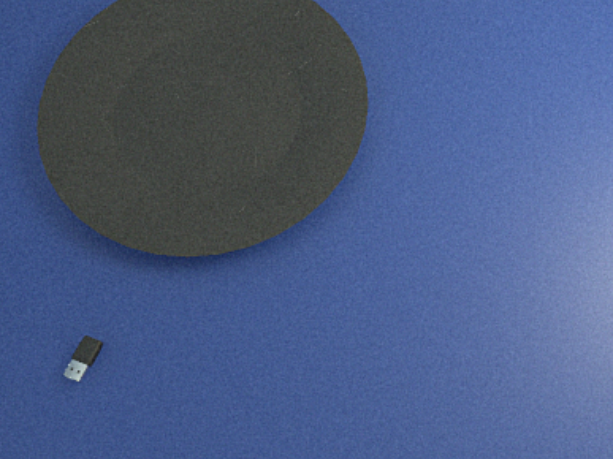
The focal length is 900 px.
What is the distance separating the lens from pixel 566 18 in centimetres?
72.0

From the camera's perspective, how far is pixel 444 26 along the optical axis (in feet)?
2.39

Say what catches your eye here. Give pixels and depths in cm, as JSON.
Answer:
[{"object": "plug", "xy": [83, 358], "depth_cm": 64.7}, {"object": "plate", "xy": [201, 114], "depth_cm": 71.5}]

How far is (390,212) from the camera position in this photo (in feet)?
2.20

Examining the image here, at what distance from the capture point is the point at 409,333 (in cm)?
63.4

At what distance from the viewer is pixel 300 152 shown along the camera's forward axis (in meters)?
0.69

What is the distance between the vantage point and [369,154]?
0.69 meters

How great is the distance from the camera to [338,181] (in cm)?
66.8

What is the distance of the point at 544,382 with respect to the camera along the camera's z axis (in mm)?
610

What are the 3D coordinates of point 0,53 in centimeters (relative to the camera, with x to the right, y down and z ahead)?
(-24.1, -14.2, 76.1)

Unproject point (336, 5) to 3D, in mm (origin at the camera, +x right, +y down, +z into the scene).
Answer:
(25, -187, 747)
